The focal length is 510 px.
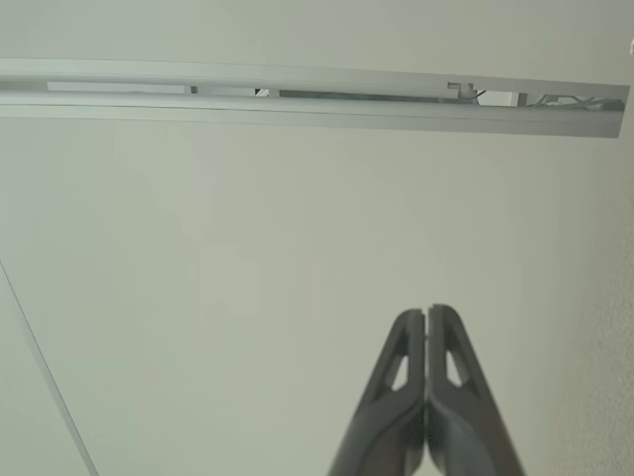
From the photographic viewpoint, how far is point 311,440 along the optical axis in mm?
1008

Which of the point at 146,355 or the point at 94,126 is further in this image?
the point at 146,355

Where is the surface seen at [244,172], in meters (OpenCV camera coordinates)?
(-0.105, -0.096, 0.795)

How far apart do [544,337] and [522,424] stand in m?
0.196

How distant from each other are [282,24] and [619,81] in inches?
17.83

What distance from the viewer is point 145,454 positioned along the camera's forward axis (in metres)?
1.105

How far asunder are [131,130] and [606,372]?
2.237 ft

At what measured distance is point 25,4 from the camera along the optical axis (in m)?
0.726

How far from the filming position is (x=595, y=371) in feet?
1.218

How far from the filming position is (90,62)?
72.7cm

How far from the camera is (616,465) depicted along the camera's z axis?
311 millimetres

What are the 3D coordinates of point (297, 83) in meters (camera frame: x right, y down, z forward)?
(-0.025, -0.213, 0.743)

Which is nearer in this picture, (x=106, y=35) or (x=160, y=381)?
(x=106, y=35)

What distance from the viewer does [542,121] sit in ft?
2.207

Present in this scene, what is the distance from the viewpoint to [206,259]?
0.869 meters

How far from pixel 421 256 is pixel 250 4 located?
0.422 metres

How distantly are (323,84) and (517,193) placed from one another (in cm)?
31.8

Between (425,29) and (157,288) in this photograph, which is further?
(157,288)

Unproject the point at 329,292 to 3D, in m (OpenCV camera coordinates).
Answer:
(0.019, 0.092, 0.858)

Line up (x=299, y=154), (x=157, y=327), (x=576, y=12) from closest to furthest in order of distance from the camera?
(x=576, y=12)
(x=299, y=154)
(x=157, y=327)

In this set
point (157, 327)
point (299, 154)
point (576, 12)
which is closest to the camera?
point (576, 12)

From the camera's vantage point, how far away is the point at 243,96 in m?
0.729

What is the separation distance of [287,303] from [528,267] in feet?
1.334
